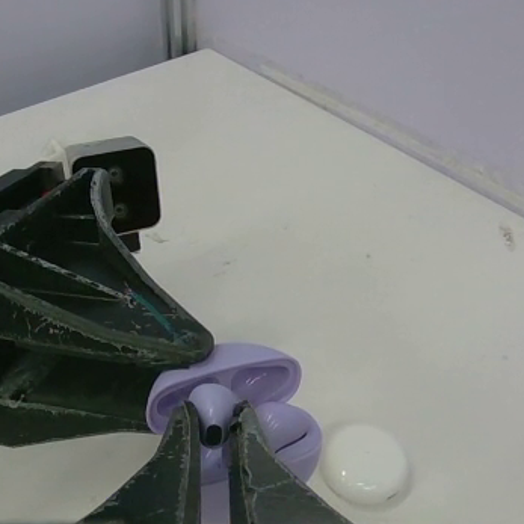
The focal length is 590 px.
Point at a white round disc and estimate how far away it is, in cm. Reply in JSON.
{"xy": [366, 462], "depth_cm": 32.6}
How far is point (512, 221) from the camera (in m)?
0.504
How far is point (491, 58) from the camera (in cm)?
47.1
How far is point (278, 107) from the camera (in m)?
0.627
